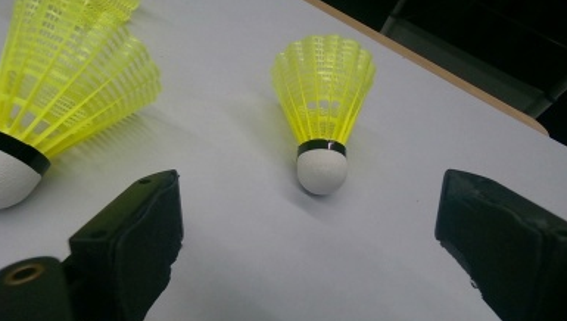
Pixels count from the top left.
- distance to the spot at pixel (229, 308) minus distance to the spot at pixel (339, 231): -4 centimeters
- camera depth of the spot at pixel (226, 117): 20 centimeters
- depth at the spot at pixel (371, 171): 20 centimeters
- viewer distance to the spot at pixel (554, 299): 6 centimeters
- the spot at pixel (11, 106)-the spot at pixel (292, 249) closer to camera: The spot at pixel (11, 106)
